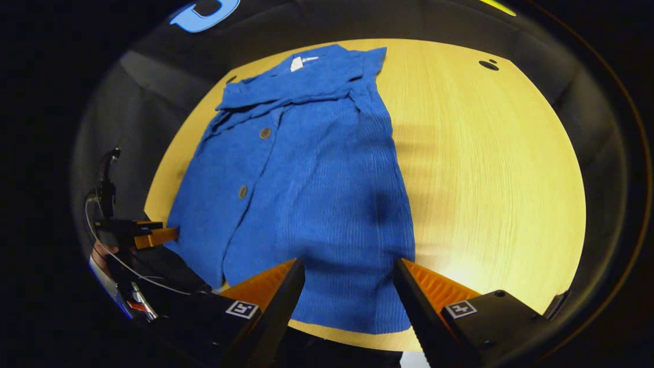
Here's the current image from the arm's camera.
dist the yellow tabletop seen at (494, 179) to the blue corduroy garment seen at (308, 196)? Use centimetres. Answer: 22.5
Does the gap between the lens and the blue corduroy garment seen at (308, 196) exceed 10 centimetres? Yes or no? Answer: Yes
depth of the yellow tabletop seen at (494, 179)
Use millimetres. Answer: 156
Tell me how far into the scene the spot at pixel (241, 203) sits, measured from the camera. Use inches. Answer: 8.9
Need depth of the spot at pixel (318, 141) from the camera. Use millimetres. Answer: 240
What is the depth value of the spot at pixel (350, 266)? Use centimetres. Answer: 16.2
